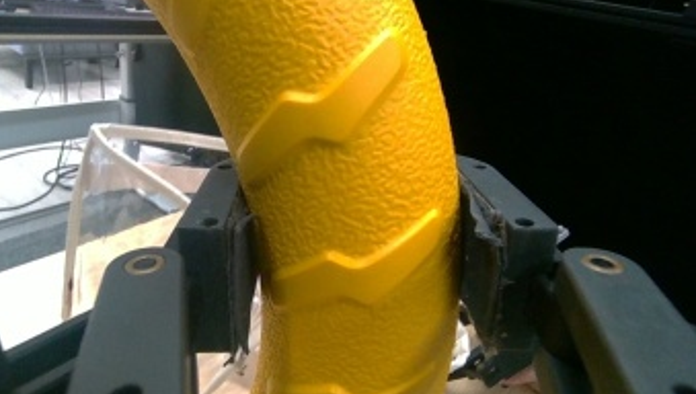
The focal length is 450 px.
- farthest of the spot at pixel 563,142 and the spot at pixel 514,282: the spot at pixel 563,142
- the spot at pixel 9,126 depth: 61.7 inches
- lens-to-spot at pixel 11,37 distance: 36.2 inches
